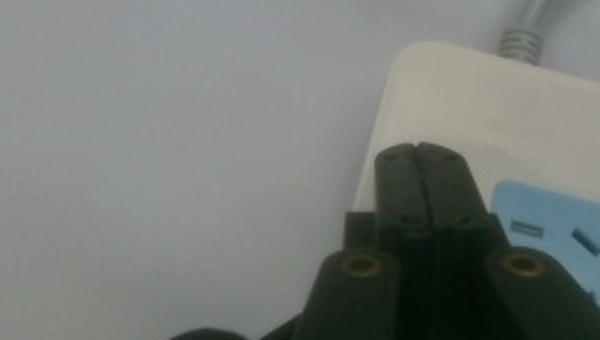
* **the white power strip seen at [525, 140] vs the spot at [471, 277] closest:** spot at [471, 277]
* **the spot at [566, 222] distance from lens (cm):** 11.3
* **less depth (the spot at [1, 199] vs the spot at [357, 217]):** spot at [357, 217]
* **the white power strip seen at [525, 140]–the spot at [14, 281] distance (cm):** 14.1
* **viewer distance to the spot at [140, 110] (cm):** 15.8
